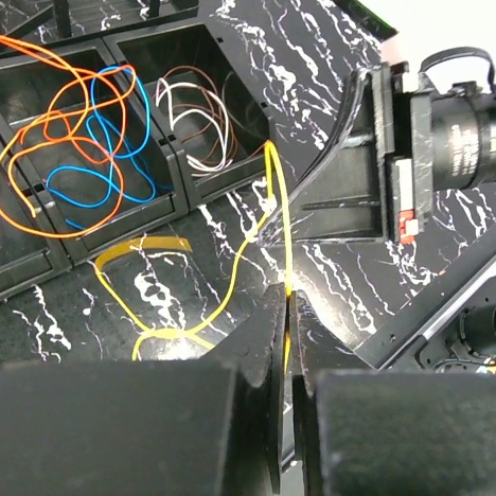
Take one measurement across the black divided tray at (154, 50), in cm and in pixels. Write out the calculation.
Actual size ≈ 18.6 cm
Edge pixels: (160, 24), (243, 184)
Apparent size = √((243 − 160)² + (184 − 24)²) = 180 px
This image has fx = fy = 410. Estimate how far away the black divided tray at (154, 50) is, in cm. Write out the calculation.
Distance = focal length × actual size ÷ apparent size = 410 × 18.6 ÷ 180 = 42.4 cm
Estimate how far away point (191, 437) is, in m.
0.04
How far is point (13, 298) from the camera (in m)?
0.37
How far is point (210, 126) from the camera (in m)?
0.50
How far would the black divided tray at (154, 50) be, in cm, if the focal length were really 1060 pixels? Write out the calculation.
Distance = focal length × actual size ÷ apparent size = 1060 × 18.6 ÷ 180 = 109.5 cm
